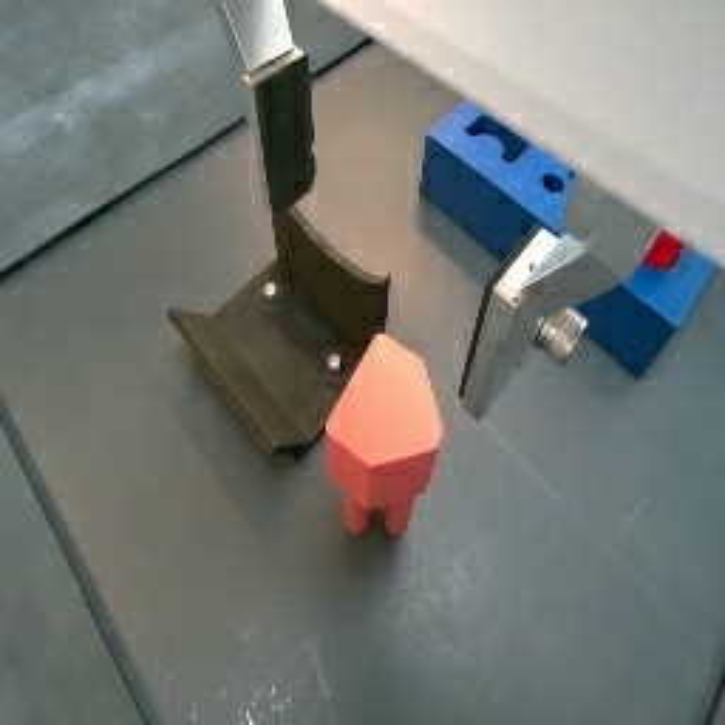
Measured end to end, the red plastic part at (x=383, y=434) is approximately 10.0 centimeters.
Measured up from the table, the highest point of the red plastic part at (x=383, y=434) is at 10.1 centimeters.
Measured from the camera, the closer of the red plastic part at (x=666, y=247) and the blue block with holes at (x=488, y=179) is the red plastic part.
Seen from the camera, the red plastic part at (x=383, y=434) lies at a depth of 20.6 centimeters.
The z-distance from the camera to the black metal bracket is 34.2 centimeters.
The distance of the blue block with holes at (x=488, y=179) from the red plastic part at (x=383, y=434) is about 23.2 centimeters.
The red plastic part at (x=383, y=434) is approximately 5.2 centimeters in width.
